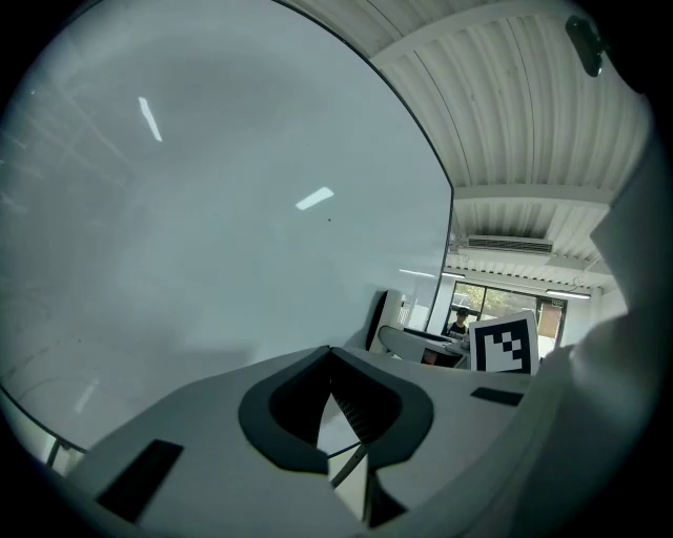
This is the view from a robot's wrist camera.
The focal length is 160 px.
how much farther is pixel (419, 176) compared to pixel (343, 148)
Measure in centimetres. 12.6
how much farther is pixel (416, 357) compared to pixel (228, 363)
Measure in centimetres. 3.7
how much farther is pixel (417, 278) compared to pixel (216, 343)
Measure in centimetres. 21.6
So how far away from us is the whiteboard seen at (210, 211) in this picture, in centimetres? 12.6
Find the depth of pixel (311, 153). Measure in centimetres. 17.7
